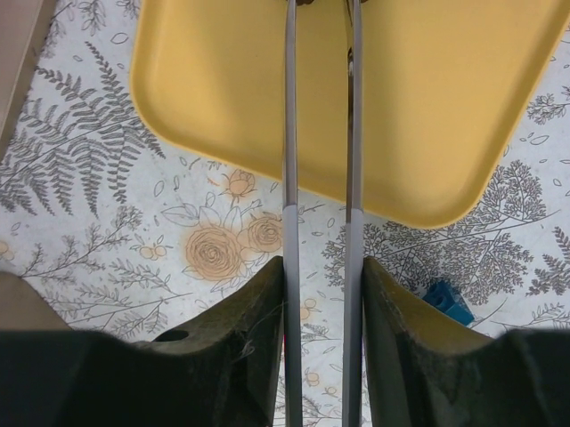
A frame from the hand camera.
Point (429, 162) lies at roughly 0.23 m from the camera.
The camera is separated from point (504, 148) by 0.21 m.
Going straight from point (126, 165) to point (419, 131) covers 0.19 m.
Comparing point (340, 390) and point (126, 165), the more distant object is point (340, 390).
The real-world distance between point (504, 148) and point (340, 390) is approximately 0.22 m.
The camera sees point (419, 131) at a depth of 0.23 m.
